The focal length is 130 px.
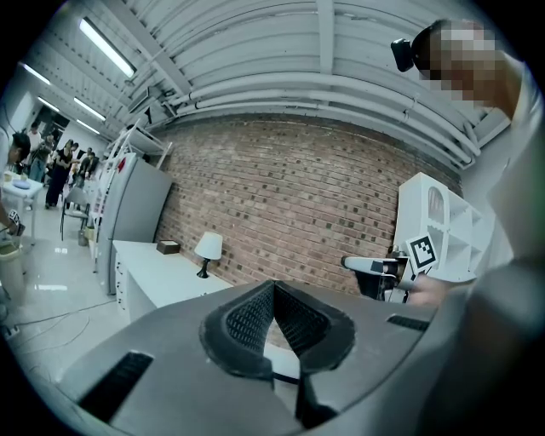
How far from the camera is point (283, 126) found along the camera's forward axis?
1.170 meters

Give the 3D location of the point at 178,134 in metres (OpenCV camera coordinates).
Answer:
(-1.538, -1.350, 1.577)

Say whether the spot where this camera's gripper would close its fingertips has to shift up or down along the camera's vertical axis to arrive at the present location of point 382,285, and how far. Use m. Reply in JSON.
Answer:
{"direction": "down", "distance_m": 0.088}

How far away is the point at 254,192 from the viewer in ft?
3.578

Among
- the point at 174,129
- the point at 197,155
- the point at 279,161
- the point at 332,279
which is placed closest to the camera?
the point at 332,279

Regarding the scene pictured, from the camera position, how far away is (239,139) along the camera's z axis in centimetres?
124.9

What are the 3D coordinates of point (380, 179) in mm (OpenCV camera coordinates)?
(915, -336, 892)

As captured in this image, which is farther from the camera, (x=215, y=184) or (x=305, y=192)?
(x=215, y=184)

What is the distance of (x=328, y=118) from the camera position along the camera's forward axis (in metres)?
1.094

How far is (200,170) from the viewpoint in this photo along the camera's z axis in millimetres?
1282

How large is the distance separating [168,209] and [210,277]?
101.5cm

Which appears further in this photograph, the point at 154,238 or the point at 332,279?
the point at 154,238

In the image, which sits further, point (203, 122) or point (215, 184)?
point (203, 122)

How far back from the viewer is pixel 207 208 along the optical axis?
116.4cm

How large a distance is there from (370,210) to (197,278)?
4.753ft

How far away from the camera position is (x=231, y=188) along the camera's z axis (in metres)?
1.145

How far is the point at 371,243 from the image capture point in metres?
0.826

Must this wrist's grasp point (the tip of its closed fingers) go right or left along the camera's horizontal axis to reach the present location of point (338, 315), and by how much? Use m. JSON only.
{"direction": "right", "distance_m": 0.027}

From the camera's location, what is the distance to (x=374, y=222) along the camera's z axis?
0.849 meters

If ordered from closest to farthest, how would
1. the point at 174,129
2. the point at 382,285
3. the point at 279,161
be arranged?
the point at 382,285 → the point at 279,161 → the point at 174,129

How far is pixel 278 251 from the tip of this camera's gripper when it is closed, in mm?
873

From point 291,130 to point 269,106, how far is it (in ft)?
1.759

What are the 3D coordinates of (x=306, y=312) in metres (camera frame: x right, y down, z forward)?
(0.021, 0.059, 0.068)

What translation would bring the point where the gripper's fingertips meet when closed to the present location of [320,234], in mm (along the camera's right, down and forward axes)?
(342, 69, 808)

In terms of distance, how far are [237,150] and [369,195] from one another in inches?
51.57

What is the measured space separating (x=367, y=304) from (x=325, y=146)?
4.207ft
